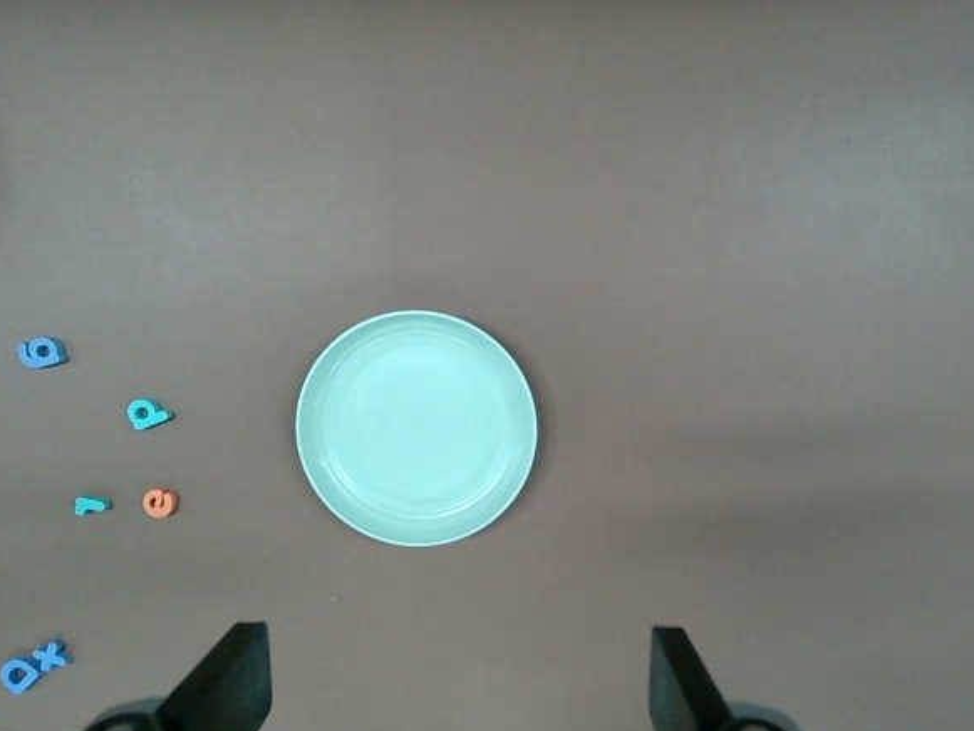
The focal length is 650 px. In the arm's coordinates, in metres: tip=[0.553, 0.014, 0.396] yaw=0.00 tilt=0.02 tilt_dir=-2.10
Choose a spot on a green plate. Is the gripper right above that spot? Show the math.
Green plate: at (416, 423)
Where the gripper would land: (495, 415)
Error right in the picture ≈ -0.067 m
Error up in the picture ≈ -0.006 m
Picture right, in the arm's axes = (cos(yaw), sin(yaw)) = (cos(0.00), sin(0.00)) = (1.000, 0.000)
Picture up, in the arm's axes = (-sin(yaw), cos(yaw)) = (0.000, 1.000)
Move = error right · picture right + error up · picture up = -0.067 · (1.000, 0.000) + (-0.006) · (0.000, 1.000) = (-0.067, -0.006) m
New position = tip + move = (0.553, 0.014) + (-0.067, -0.006) = (0.486, 0.008) m
Length of the move = √((-0.067)² + (-0.006)²) = 0.067 m
Lined up (within 0.02 m)? 0.067 ≥ 0.02, so no
